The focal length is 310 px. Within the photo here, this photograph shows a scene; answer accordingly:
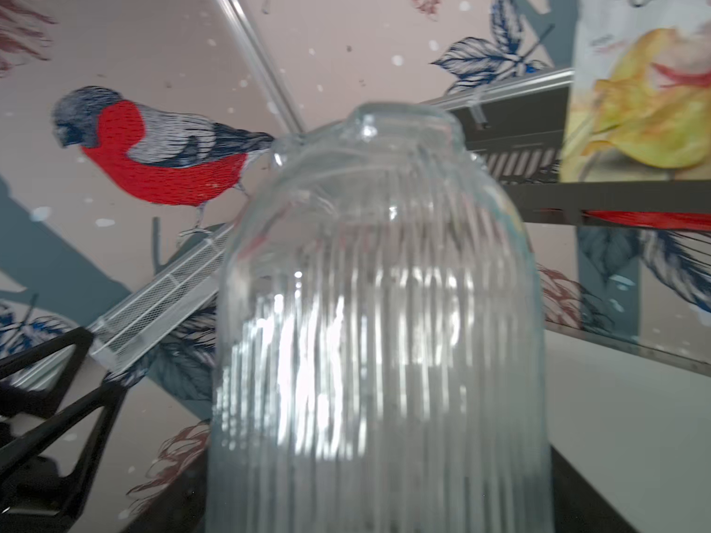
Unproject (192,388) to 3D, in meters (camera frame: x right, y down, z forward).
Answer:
(-0.349, 0.246, 0.712)

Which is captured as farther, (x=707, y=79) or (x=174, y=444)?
(x=174, y=444)

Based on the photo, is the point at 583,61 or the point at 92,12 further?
the point at 92,12

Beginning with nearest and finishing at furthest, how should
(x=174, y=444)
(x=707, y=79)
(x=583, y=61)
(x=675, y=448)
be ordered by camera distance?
(x=707, y=79), (x=583, y=61), (x=675, y=448), (x=174, y=444)

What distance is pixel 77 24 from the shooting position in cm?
52.0

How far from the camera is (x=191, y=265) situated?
0.64m

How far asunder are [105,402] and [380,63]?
0.54 metres

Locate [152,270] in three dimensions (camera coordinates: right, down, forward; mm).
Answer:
(-388, 7, 635)

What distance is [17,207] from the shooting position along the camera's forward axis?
51.5cm

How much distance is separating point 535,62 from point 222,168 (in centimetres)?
59.5

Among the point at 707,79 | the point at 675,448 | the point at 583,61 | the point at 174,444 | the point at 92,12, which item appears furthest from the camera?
the point at 174,444

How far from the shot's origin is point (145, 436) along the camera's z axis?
2.200 feet

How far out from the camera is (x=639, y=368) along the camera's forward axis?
0.46 meters

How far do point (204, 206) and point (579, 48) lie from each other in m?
0.66

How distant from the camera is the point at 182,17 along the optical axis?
59.8 centimetres

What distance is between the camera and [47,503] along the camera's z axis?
0.694 feet

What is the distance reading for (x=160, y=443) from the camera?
689mm

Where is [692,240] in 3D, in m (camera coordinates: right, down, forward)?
(0.434, -0.031, 0.373)

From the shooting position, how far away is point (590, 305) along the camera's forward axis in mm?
532

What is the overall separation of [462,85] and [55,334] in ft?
2.48

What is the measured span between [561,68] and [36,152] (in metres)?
0.74

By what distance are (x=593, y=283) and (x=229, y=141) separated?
74.4 centimetres
